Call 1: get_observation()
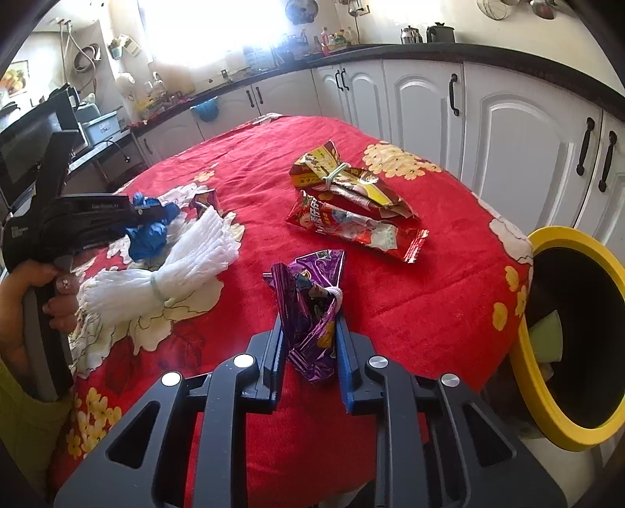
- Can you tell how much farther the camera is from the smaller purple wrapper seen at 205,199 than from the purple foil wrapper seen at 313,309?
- 11.3 centimeters
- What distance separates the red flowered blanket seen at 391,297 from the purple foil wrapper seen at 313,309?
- 5.0 centimeters
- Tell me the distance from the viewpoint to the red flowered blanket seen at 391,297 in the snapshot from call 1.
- 13.3 centimeters
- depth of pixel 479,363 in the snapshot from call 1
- 9.8 centimeters
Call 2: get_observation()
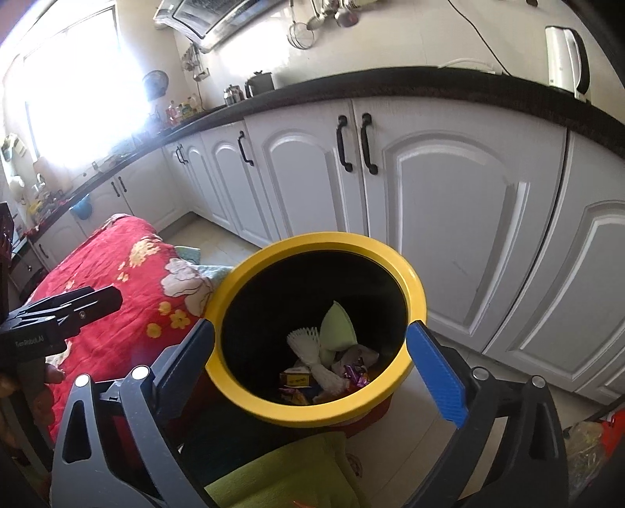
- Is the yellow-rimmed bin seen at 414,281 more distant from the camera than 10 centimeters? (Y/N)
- Y
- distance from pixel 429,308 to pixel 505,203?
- 36.0 centimeters
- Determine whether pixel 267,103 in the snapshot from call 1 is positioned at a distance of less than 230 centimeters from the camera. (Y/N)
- Y
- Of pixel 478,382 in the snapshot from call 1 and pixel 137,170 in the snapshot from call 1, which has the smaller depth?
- pixel 478,382 in the snapshot from call 1
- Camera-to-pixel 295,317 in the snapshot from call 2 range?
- 42.9 centimeters
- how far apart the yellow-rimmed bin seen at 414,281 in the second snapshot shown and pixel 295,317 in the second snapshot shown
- 24.0 centimeters
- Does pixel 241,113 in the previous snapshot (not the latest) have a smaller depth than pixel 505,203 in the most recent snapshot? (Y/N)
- N
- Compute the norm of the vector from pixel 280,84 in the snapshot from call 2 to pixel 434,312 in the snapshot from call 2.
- 133.7 centimeters
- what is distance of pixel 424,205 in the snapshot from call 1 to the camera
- 17.8 centimeters
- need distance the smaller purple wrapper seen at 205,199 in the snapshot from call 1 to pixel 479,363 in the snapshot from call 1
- 26.7 centimeters
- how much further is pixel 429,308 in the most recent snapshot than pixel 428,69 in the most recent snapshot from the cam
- 33.7 centimeters
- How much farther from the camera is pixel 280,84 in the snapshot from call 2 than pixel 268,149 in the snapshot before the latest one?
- 75.1 centimeters
